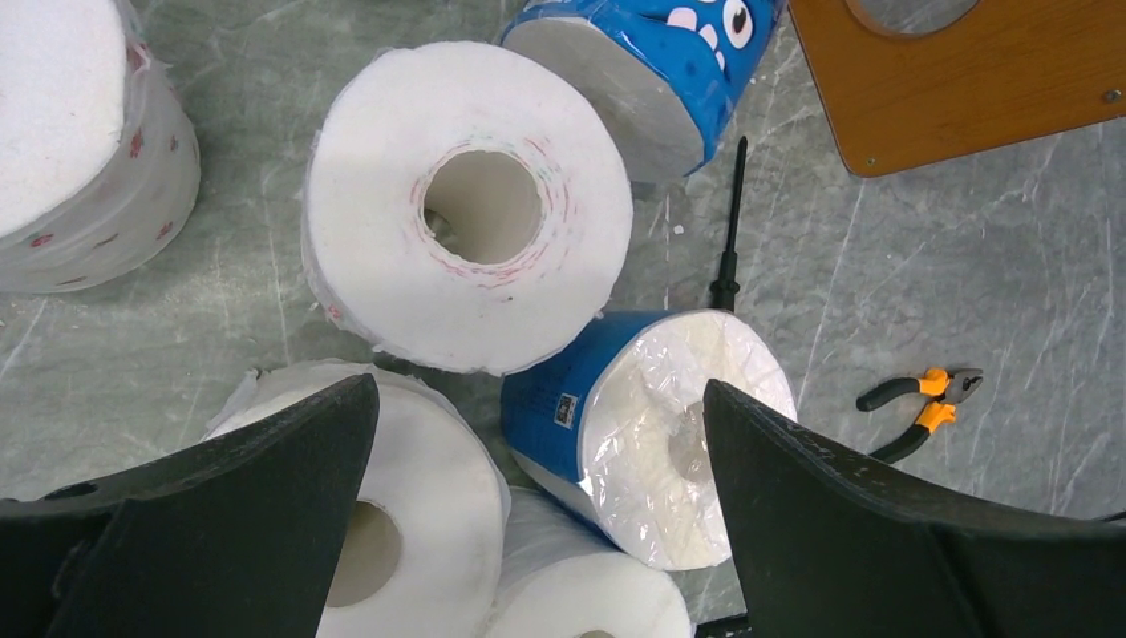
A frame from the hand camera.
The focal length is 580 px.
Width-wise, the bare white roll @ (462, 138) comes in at 0.107 m.
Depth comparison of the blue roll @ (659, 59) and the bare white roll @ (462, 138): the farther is the blue roll.
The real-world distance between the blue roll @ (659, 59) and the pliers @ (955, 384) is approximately 0.403 m.
